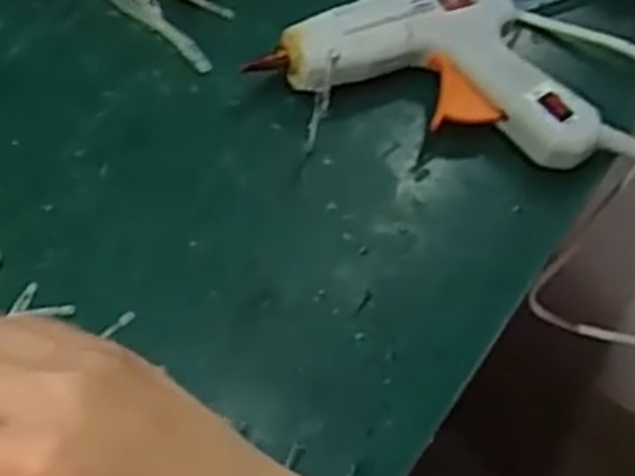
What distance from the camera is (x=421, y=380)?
372 millimetres

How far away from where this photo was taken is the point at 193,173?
411mm

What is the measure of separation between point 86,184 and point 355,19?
139mm

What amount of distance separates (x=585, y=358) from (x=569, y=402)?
0.058 metres

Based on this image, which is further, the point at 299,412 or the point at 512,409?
the point at 512,409

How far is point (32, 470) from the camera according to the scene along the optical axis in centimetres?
22.3

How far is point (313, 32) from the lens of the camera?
16.90 inches

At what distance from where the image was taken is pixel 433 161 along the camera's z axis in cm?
43.3

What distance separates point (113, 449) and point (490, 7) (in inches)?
11.84

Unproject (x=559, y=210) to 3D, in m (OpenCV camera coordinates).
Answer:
(0.103, -0.012, 0.428)

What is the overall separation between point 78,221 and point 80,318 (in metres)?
0.044

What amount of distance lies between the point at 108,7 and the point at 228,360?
0.619 feet

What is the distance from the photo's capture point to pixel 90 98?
42.0cm

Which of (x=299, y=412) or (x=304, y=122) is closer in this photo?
(x=299, y=412)

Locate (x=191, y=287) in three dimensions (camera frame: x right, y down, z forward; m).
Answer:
(-0.050, 0.020, 0.382)

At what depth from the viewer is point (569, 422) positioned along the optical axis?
0.995m

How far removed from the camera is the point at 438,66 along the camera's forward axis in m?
0.440

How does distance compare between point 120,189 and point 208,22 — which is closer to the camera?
point 120,189

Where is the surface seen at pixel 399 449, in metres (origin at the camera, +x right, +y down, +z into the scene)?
(0.029, 0.077, 0.353)

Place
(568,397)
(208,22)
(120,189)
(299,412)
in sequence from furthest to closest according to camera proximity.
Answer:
(568,397) → (208,22) → (120,189) → (299,412)

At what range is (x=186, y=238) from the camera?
393 mm

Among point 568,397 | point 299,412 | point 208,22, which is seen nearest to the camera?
point 299,412

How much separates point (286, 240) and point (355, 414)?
0.081m
